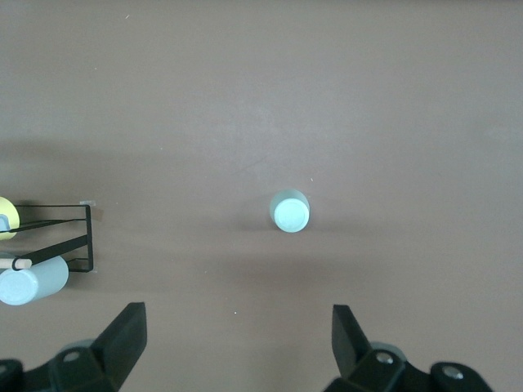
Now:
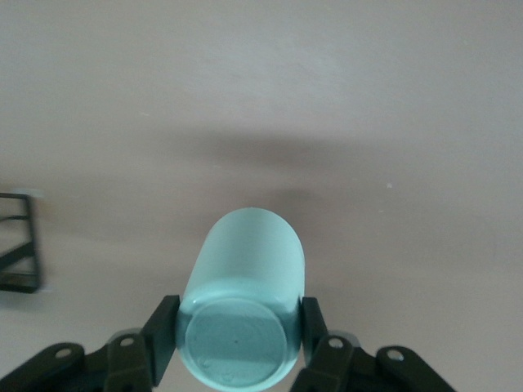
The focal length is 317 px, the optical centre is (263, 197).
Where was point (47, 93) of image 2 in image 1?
[101, 141]
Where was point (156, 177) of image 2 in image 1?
[166, 185]
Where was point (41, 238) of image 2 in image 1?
[93, 233]
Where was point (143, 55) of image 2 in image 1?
[156, 115]
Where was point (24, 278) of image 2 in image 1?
[81, 262]
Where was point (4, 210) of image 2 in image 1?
[71, 216]
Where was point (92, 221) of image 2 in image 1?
[126, 218]
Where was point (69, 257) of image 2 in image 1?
[111, 245]
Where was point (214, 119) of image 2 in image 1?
[198, 146]
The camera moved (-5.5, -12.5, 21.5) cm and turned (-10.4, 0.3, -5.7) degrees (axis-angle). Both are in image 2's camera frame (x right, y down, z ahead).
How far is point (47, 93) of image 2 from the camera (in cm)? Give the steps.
Same point in image 1: (101, 141)
Lens distortion: small
Corrected for the turn = (101, 141) rotated by (10.4, -0.3, 5.7) degrees = (99, 62)
Shift in x = 99 - 47 = 52 px
Pixels from centre = 99 - 263 = -164 px
Depth = (focal length * move right - pixels from centre * move ahead) / shift = (317 * (-5.5) - (-164) * 21.5) / 52 = (-1743.5 - (-3526)) / 52 = 1782.5 / 52 = 34.3 cm
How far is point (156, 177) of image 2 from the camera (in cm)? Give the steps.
Same point in image 1: (166, 185)
Lens distortion: small
Corrected for the turn = (166, 185) rotated by (10.4, -0.3, 5.7) degrees = (166, 116)
Shift in y = 116 - 177 = -61 px
Pixels from centre = 116 - 197 = -81 px
Depth = (focal length * move down - pixels from centre * move ahead) / shift = (317 * (-12.5) - (-81) * 21.5) / (-61) = (-3962.5 - (-1741.5)) / (-61) = -2221 / (-61) = 36.4 cm
